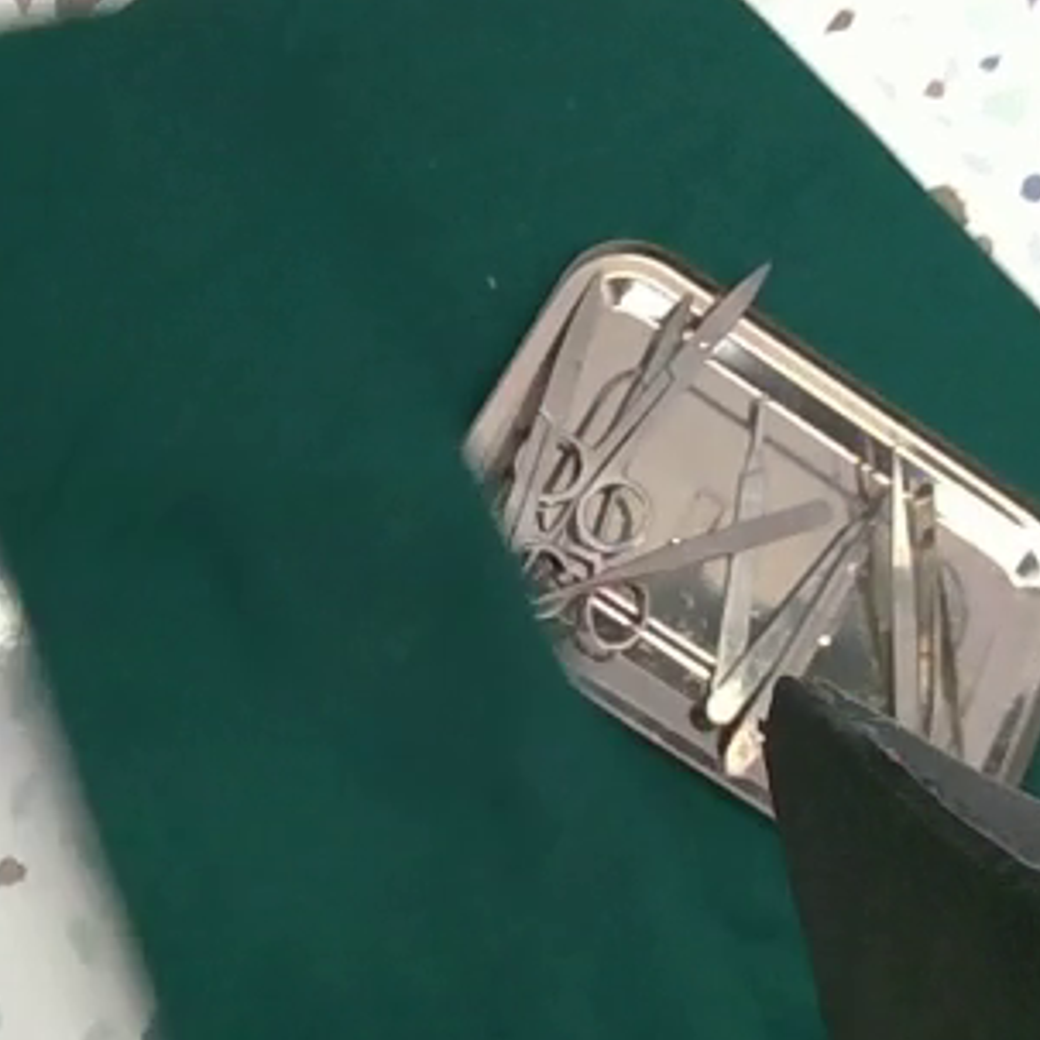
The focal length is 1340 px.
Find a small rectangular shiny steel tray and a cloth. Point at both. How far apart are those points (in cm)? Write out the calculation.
Small rectangular shiny steel tray: pixel (729, 523), depth ≈ 50.3 cm
Cloth: pixel (235, 231), depth ≈ 48.1 cm
Offset in the image plane ≈ 21.0 cm
Depth offset = 50.3 − 48.1 = 2.2 cm
Straight-line distance = √(offset in the image plane² + depth offset²) = √(21.0² + 2.2²) = 21.1 cm
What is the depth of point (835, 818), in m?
0.124
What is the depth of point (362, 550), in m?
0.465
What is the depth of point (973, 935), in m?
0.094
